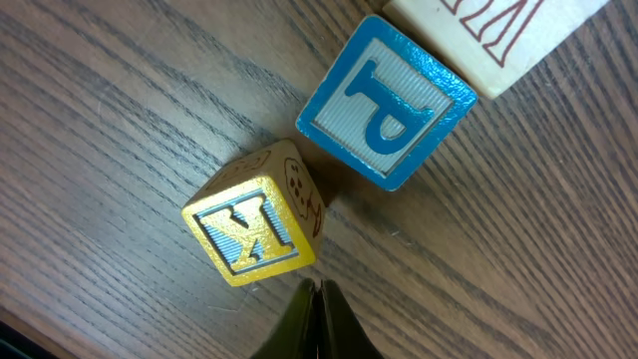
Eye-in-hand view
### Can you estimate how wide the blue block at (391, 101) actually is? (Unit: centimeters) Answer in JSON.
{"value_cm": 2.9}

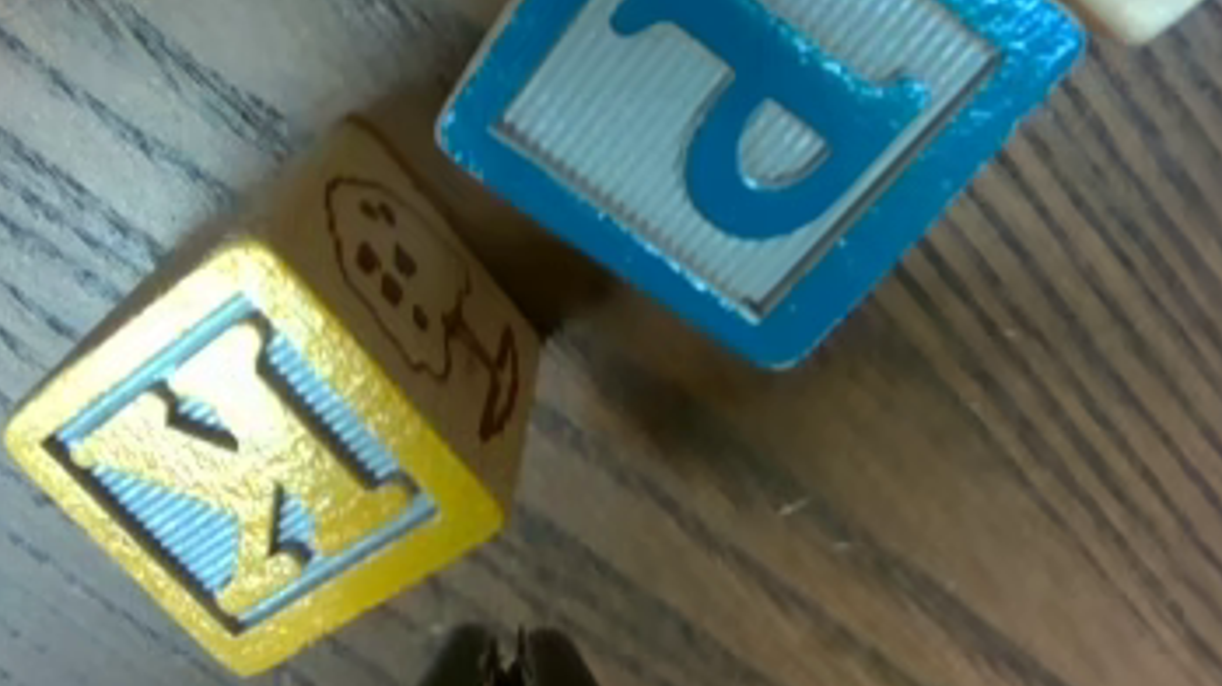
### Can you estimate how wide the yellow block at (274, 435) actually is? (Unit: centimeters) Answer in JSON.
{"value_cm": 4.0}

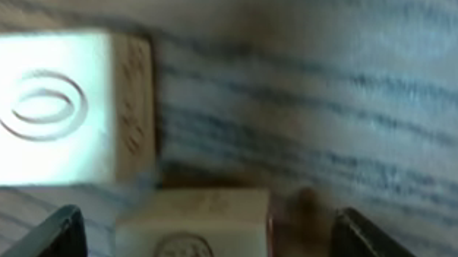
### Can you estimate how wide the oval drawing at (44, 107) actually is? (Unit: centimeters) Answer in JSON.
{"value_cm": 1.6}

